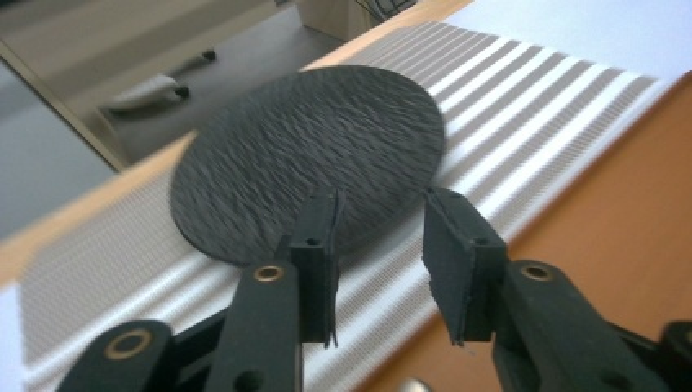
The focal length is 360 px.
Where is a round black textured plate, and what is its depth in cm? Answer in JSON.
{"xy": [337, 126], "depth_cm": 29.1}
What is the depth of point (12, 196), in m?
1.066
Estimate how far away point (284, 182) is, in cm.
26.1
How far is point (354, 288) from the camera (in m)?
0.204
